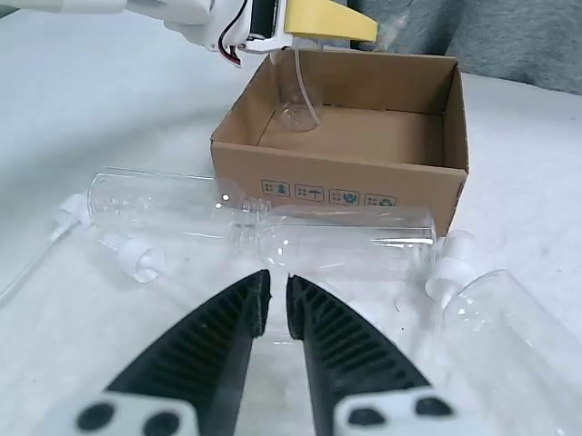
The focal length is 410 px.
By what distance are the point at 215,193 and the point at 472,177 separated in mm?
198

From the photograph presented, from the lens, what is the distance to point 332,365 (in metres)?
0.093

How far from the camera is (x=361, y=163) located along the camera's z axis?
25.8cm

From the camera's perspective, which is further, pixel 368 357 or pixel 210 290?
pixel 210 290

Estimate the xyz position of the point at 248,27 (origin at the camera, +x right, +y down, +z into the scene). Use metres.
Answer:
(-0.030, -0.112, 0.241)

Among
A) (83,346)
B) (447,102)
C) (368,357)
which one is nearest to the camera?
(368,357)

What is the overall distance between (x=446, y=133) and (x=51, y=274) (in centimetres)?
31.6

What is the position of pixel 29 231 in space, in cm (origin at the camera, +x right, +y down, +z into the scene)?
(-19.4, 0.9, 29.5)

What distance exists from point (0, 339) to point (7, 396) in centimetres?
3.8

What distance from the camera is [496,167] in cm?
32.8

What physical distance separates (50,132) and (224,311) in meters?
0.366

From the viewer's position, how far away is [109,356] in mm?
225

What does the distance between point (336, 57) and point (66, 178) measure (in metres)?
0.257

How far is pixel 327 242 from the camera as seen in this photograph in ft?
0.897

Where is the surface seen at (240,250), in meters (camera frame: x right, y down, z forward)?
(-0.039, 0.021, 0.273)

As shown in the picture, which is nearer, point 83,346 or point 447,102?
point 83,346

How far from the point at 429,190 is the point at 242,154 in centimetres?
12.6

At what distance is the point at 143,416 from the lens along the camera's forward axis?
7.1 cm

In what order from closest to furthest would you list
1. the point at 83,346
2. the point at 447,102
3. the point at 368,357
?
the point at 368,357, the point at 83,346, the point at 447,102

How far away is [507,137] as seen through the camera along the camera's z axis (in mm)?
356

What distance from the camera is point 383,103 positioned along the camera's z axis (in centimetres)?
40.2

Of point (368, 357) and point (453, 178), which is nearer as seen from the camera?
point (368, 357)

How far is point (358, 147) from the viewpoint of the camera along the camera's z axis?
36.5cm
